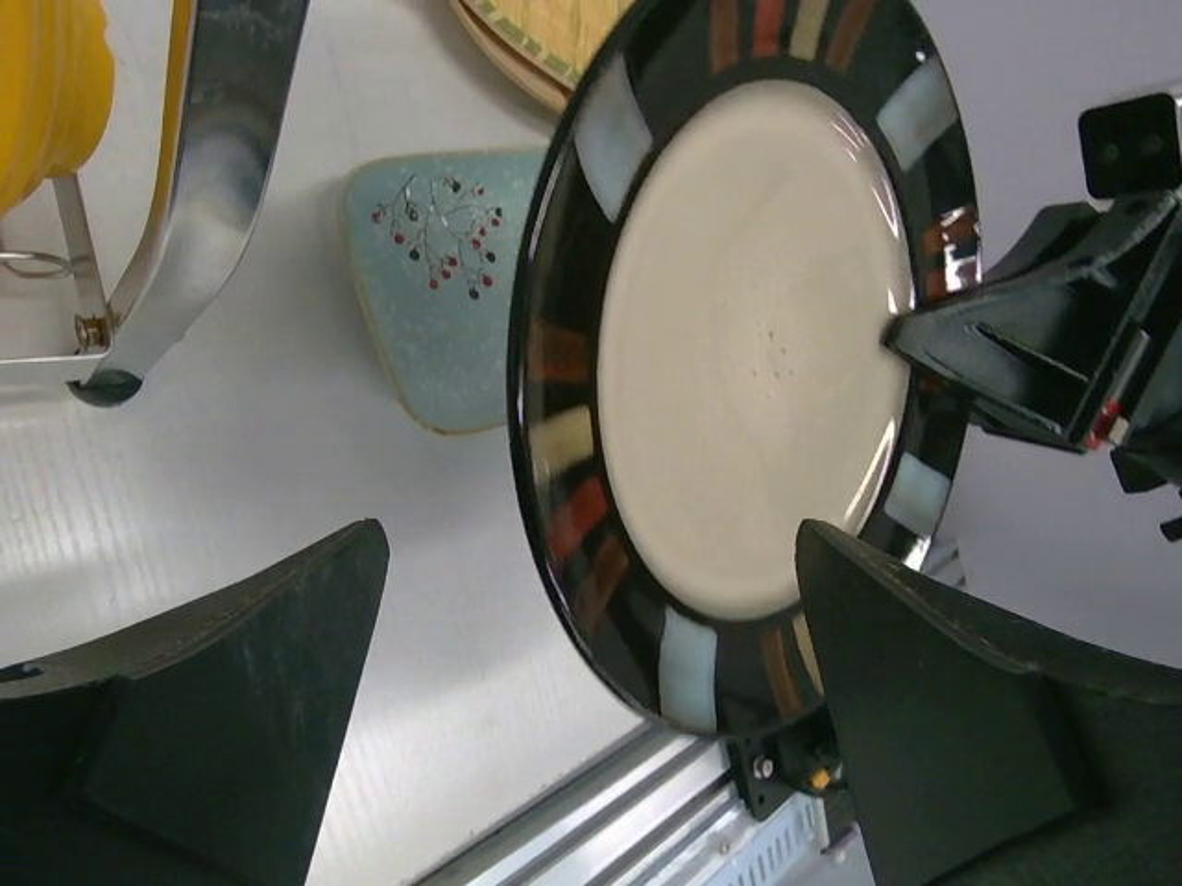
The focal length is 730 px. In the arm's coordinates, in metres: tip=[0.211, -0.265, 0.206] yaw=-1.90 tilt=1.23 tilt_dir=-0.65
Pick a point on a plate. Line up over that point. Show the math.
Plate: at (758, 174)
Spot straight below the gripper: (561, 541)
Error right in the image ≈ 0.057 m
Error up in the image ≈ 0.105 m
Image right, in the arm's axes = (cos(yaw), sin(yaw)) = (cos(-1.90), sin(-1.90)) = (-0.323, -0.946)
Image up, in the arm's axes = (-sin(yaw), cos(yaw)) = (0.946, -0.323)
Move = error right × image right + error up × image up = 0.057 × (-0.323, -0.946) + 0.105 × (0.946, -0.323) = (0.081, -0.088) m
Target = tip + move = (0.211, -0.265) + (0.081, -0.088) = (0.292, -0.353) m
Distance to move = √(0.081² + (-0.088)²) = 0.120 m
Lined up to begin with (within 0.02 m)? 0.120 ≥ 0.02, so no
